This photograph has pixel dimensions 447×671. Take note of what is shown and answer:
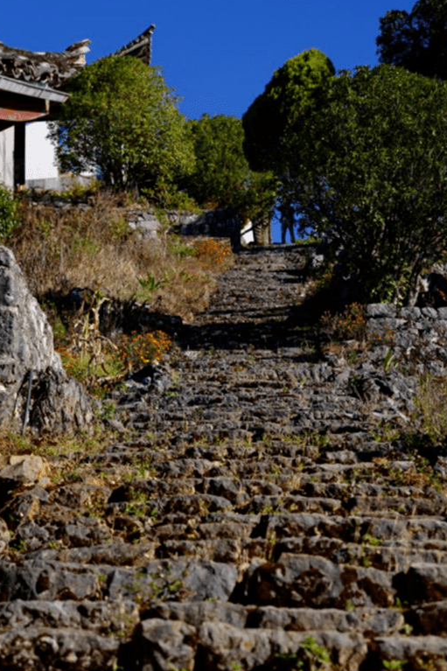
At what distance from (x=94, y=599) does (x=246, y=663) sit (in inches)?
52.4

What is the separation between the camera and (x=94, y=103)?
2542 centimetres

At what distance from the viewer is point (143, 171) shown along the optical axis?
27.1 metres

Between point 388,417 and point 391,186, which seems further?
point 391,186

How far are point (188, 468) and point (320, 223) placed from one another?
9293 millimetres

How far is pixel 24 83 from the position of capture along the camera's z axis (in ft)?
40.8

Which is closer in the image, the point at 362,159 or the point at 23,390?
the point at 23,390

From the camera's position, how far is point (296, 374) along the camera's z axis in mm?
13080

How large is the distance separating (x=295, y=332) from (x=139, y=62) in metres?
14.1

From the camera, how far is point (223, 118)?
1406 inches

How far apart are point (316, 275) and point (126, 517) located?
13.3 metres

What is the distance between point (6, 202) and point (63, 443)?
12.0 metres

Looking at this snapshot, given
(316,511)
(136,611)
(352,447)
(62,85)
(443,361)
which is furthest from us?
(62,85)

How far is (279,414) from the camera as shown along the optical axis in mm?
10698

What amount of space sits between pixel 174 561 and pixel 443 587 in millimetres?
1867

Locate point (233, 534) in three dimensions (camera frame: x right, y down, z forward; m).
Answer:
(0.08, 1.56, 6.68)

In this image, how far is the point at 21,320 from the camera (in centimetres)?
1067

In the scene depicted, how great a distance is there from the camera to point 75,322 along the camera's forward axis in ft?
47.8

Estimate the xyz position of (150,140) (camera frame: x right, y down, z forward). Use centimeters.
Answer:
(-224, -595, 2617)

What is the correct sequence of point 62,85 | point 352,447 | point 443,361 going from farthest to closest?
1. point 62,85
2. point 443,361
3. point 352,447

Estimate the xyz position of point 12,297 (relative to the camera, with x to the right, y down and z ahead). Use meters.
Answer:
(-2.62, -0.47, 10.63)

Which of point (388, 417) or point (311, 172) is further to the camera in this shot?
point (311, 172)

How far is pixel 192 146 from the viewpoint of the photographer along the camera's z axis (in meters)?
28.2
